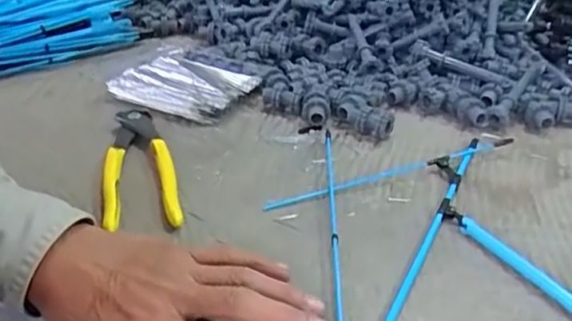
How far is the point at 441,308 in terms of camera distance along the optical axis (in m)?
0.33

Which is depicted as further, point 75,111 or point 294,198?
point 75,111

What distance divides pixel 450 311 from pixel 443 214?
0.09 metres

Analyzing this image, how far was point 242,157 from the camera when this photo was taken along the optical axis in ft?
1.52

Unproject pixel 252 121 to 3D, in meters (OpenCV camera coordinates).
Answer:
(-0.029, -0.034, 0.518)

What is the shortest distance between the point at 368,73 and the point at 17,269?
36.0 cm

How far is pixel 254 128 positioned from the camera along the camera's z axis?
50.5 cm

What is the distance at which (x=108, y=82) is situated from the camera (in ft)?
1.85

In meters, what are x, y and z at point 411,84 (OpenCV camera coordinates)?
(0.116, -0.071, 0.546)

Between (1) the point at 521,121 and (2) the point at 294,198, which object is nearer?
(2) the point at 294,198

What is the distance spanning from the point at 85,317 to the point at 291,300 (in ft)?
0.35

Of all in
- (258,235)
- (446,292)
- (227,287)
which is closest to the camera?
(227,287)

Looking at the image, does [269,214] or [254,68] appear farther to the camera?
[254,68]

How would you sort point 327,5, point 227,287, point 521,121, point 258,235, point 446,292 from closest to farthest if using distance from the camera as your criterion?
point 227,287 → point 446,292 → point 258,235 → point 521,121 → point 327,5

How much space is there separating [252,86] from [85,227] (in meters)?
0.25

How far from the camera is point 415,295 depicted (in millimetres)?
340

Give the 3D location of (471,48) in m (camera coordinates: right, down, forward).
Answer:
(0.180, -0.109, 0.573)

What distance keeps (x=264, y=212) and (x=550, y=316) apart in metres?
0.18

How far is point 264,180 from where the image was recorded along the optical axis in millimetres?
436

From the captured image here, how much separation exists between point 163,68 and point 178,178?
19.2 cm

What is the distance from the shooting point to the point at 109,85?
22.04 inches

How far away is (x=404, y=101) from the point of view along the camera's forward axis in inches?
21.39

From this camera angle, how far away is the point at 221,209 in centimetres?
40.4
